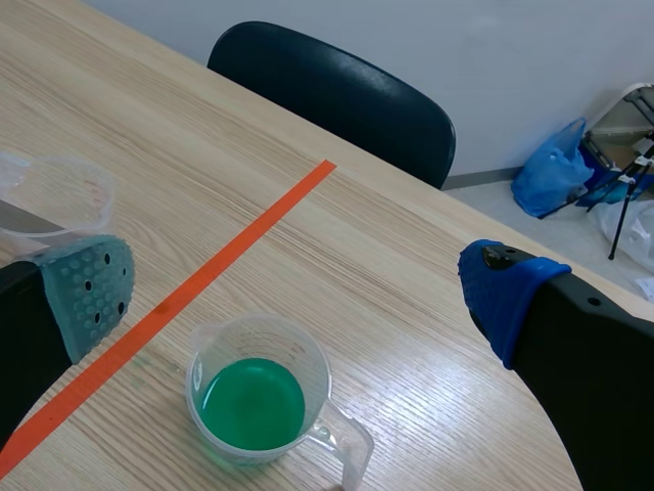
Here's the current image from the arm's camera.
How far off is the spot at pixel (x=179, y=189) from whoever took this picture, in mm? Relative to the camera, the spot at pixel (x=179, y=189) sits at a depth of 468 mm.
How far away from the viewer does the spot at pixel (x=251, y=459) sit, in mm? The distance from the camera to the spot at pixel (x=251, y=459) is 255 mm.
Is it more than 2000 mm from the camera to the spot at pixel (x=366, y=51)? No
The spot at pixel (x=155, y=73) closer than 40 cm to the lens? No
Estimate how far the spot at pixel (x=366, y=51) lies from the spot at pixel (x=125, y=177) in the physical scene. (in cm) The vector from the spot at pixel (x=125, y=177) to the spot at pixel (x=366, y=51) has a length of 82.0 cm.
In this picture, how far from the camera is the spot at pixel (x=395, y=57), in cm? The distance between the lens and the spot at pixel (x=395, y=57) is 112.1 cm.
